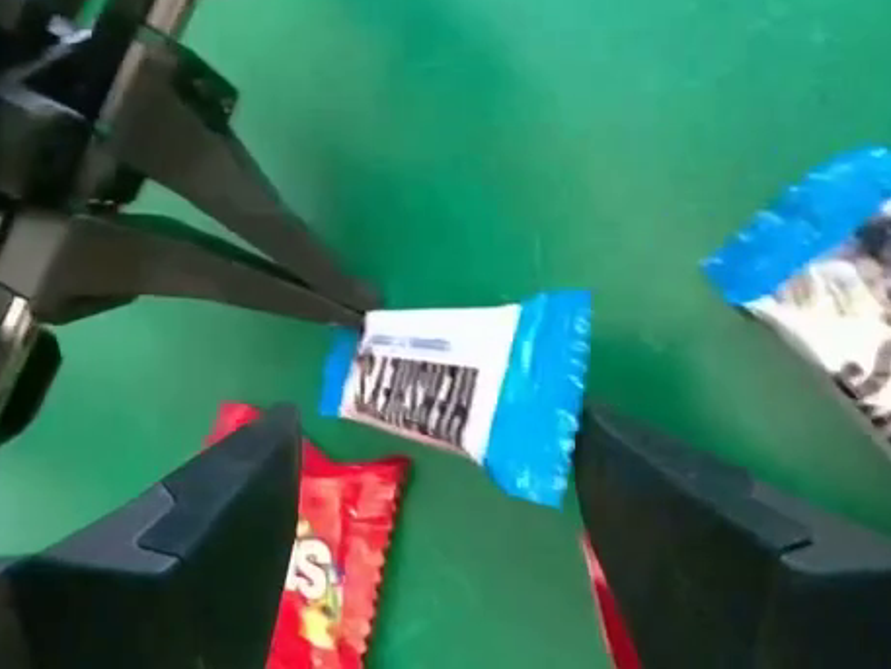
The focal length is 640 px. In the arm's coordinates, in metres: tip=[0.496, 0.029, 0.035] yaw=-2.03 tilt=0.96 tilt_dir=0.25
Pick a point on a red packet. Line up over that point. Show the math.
Red packet: at (348, 492)
Going straight down, the gripper lands at: (476, 432)
Gap right in the image ≈ -0.051 m
Gap up in the image ≈ -0.009 m
Image right, in the arm's axes = (cos(yaw), sin(yaw)) = (cos(-2.03), sin(-2.03)) = (-0.443, -0.896)
Image up, in the arm's axes = (-sin(yaw), cos(yaw)) = (0.896, -0.443)
Move = gap right · image right + gap up · image up = -0.051 · (-0.443, -0.896) + (-0.009) · (0.896, -0.443) = (0.015, 0.050) m
New position = tip + move = (0.496, 0.029) + (0.015, 0.050) = (0.511, 0.079) m
Distance to move = √(0.015² + 0.050²) = 0.052 m
Lined up before moving (within 0.02 m)? 0.052 ≥ 0.02, so no
